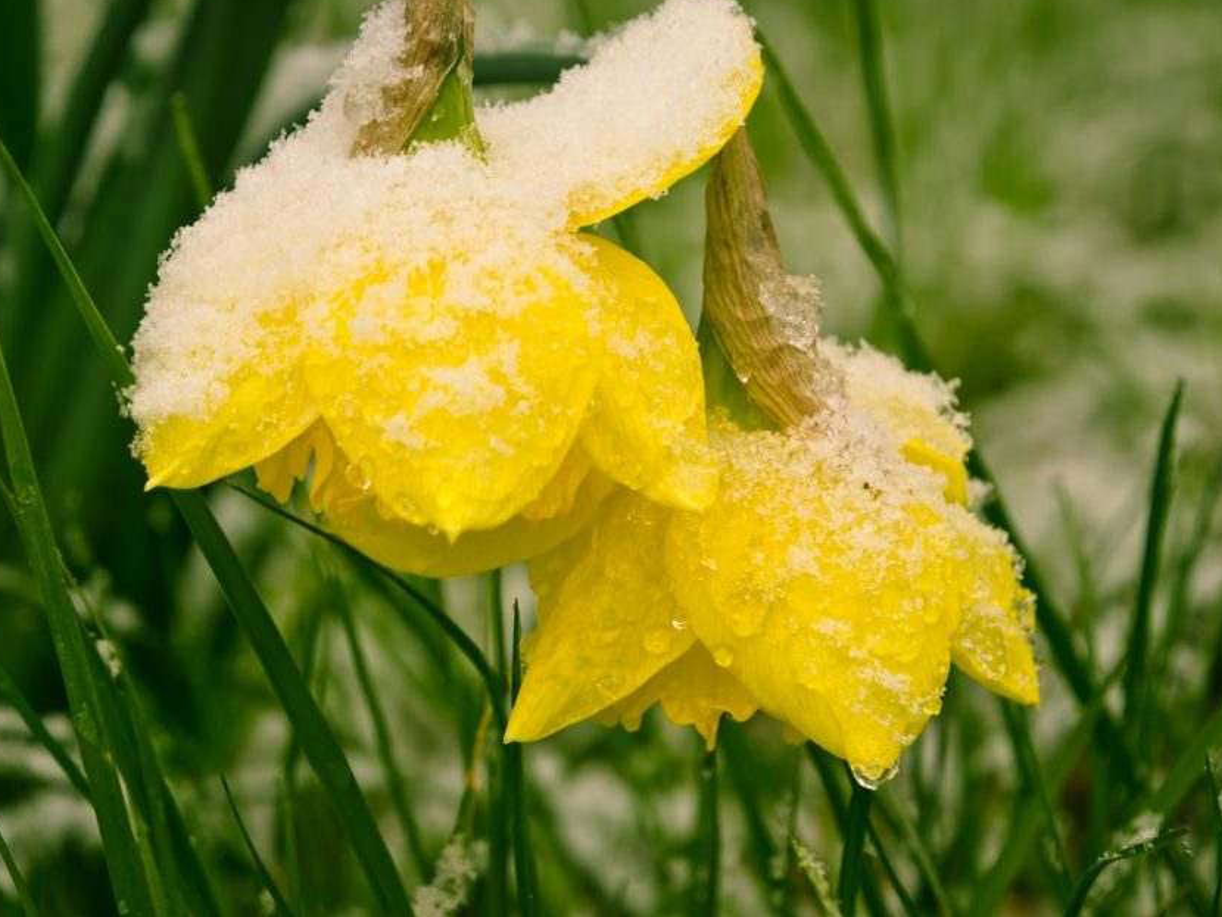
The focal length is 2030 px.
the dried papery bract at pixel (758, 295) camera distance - 24 cm
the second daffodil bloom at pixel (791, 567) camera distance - 22 cm
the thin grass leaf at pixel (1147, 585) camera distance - 29 cm
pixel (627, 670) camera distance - 23 cm
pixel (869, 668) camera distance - 22 cm
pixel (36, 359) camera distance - 38 cm
